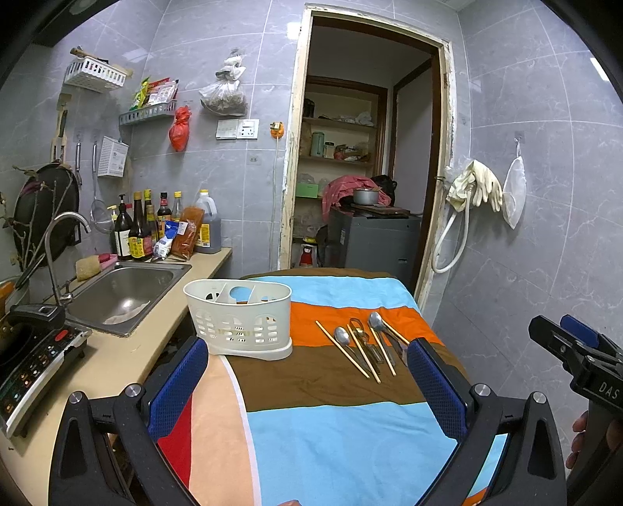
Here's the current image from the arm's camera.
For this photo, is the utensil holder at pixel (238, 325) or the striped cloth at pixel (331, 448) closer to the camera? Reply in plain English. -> Measured from the camera, the closer of the utensil holder at pixel (238, 325) and the striped cloth at pixel (331, 448) is the striped cloth.
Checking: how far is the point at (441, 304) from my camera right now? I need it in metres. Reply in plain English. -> Along the camera's viewing axis, the point at (441, 304) is 1.138 metres out.
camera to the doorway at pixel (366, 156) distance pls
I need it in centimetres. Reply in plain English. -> Looking through the camera, the doorway at pixel (366, 156) is about 208.4 centimetres away.
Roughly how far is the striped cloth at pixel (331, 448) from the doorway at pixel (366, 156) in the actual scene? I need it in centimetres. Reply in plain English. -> Between the striped cloth at pixel (331, 448) and the doorway at pixel (366, 156), the distance is 233.9 centimetres.
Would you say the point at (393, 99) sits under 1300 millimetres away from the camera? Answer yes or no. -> no
